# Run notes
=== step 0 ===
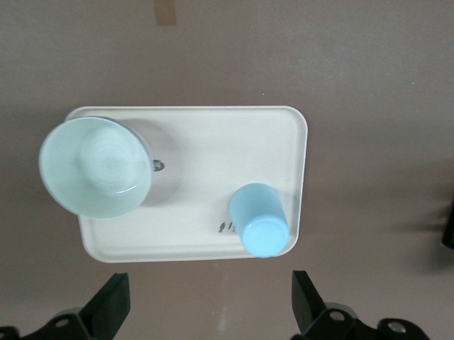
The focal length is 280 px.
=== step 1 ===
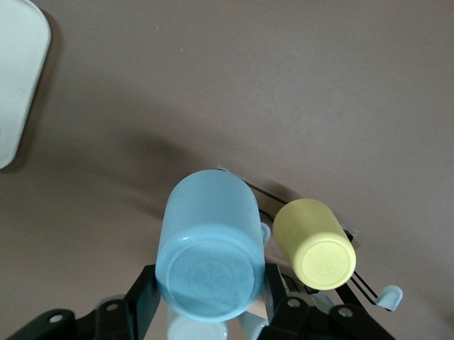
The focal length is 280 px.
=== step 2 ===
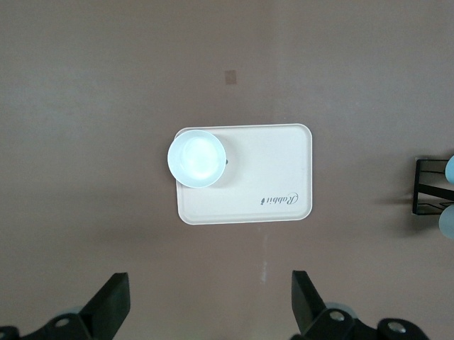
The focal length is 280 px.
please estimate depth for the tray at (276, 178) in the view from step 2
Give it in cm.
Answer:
Maybe 62.3 centimeters.
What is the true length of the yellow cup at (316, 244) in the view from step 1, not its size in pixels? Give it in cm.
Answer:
Around 10.0 centimeters, longest side.
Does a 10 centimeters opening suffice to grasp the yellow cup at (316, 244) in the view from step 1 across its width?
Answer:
yep
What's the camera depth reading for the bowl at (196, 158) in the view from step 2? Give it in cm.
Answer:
59.7 centimeters or so.
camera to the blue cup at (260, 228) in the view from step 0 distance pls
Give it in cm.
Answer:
I'd say 30.4 centimeters.
